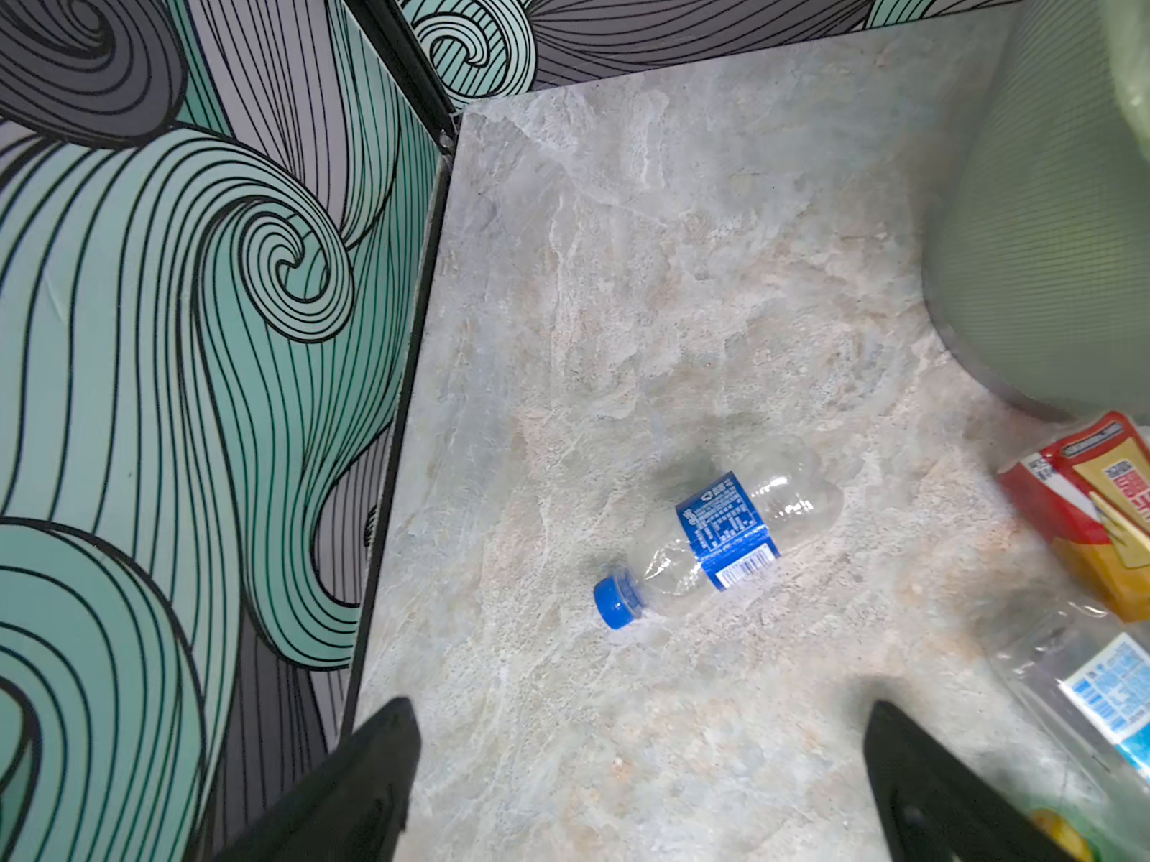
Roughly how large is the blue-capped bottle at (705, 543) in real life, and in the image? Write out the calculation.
Physical size ≈ 16.1 cm
Edge pixels: (598, 608), (821, 473)
Apparent size = sqrt((821 - 598)^2 + (608 - 473)^2) = 261 px
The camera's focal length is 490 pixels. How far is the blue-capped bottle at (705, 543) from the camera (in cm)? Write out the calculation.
Depth = focal length * physical size / apparent size = 490 * 16.1 / 261 = 30.2 cm
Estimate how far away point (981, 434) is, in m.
0.32
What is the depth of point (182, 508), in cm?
29.0
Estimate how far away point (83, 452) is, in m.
0.25
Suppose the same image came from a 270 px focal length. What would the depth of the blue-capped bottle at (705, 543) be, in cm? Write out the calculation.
Depth = focal length * physical size / apparent size = 270 * 16.1 / 261 = 16.7 cm
